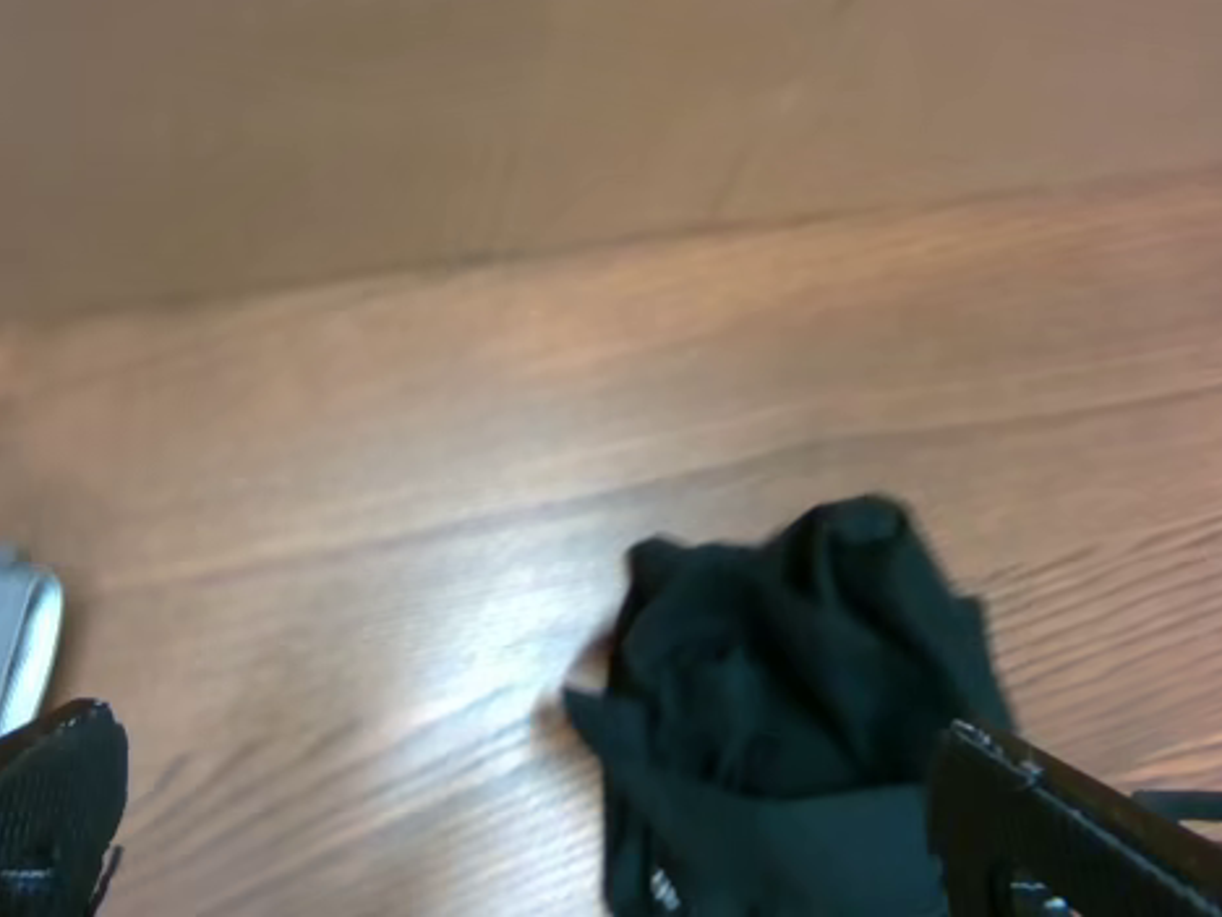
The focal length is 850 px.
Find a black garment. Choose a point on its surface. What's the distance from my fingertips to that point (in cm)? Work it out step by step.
Where the fingertips would meet: at (525, 748), depth: about 9.5 cm
Black garment: at (800, 657), depth: about 40.9 cm
Ahead = object depth - fingertip depth = 40.9 - 9.5 = 31.4 cm
Right of the fingertips: about 13.0 cm
Down from the fingertips: about 6.7 cm
Distance = sqrt(ahead^2 + right^2 + down^2) = sqrt(31.4^2 + 13.0^2 + 6.7^2) = 34.6 cm
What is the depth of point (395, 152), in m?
0.408
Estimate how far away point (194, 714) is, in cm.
41.9
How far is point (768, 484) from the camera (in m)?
0.505
